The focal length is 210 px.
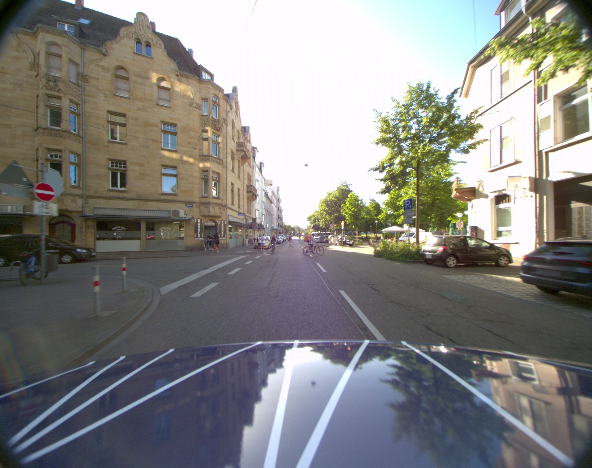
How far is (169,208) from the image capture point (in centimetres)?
1828

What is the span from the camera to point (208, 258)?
15717 mm

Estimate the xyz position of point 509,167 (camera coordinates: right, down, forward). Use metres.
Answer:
(12.22, -3.94, 11.97)

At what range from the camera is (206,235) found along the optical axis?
21697 mm

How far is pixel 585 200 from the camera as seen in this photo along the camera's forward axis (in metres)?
9.08

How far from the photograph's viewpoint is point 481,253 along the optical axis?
9.14 meters

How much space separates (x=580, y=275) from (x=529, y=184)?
1022 centimetres

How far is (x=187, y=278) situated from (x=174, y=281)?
45 cm

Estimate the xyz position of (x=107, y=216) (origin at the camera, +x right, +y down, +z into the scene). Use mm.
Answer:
(-15051, -1542, 16476)

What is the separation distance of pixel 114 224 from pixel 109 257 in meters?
6.59

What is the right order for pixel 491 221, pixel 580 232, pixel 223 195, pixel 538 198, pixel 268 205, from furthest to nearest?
pixel 268 205, pixel 223 195, pixel 491 221, pixel 538 198, pixel 580 232

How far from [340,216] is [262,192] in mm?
19016

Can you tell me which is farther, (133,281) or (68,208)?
(68,208)

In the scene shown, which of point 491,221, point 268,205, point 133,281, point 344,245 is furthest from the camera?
point 268,205

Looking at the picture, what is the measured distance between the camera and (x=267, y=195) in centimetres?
5251

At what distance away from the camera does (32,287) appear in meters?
6.80

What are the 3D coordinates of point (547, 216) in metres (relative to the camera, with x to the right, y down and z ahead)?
(12.35, -1.00, 10.24)

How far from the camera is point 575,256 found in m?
4.41

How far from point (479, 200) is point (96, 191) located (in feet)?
92.1

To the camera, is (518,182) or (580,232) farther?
(518,182)

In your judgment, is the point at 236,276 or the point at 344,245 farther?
the point at 344,245

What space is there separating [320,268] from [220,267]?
5.36m

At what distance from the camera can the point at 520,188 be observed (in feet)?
36.7
